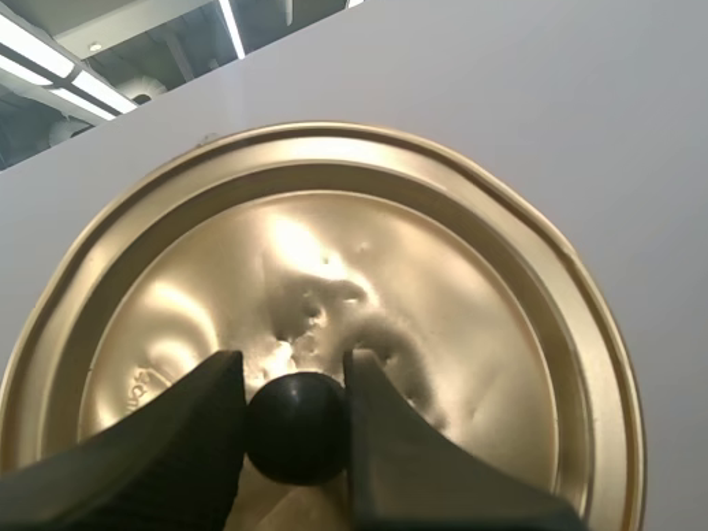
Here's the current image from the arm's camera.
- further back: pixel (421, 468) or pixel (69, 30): pixel (69, 30)
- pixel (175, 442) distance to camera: 3.2 inches
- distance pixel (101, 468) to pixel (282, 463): 2.2 inches
